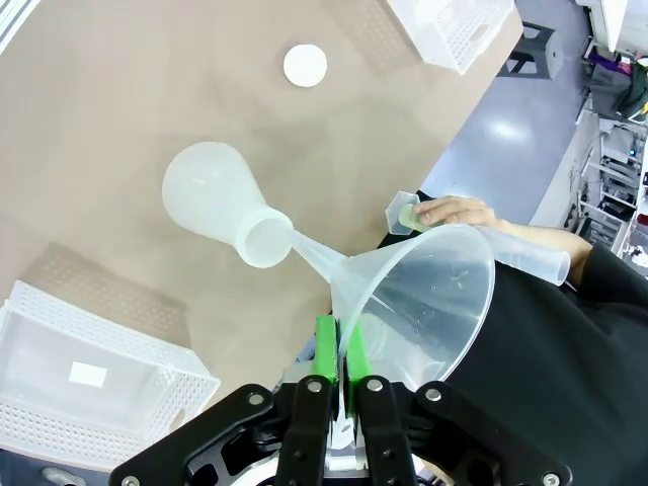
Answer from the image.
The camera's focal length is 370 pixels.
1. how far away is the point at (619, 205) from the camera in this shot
169.2 inches
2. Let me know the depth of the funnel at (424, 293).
7.2 inches
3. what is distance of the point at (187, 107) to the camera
13.9 inches
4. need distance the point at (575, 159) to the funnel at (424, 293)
178.0 inches
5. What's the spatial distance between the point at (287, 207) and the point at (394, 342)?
12.9 inches
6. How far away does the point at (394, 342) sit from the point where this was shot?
7.2 inches
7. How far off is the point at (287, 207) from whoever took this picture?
19.0 inches
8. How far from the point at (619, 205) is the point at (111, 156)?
243.9 inches
